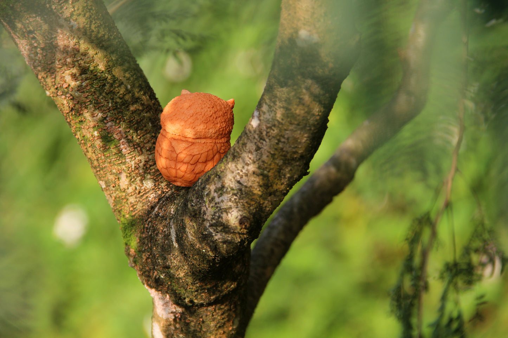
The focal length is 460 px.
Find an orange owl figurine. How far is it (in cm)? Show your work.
Pixel: (192, 136)
Opposite edges: (170, 181), (214, 95)
Apparent size = sqrt((214 - 170)**2 + (181 - 95)**2) = 97 px
Real size ~ 5.9 cm
Depth = focal length * real size / apparent size = 460 * 5.9 / 97 = 28.0 cm
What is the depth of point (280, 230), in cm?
38.9
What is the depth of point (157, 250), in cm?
28.4
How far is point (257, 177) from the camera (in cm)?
24.0
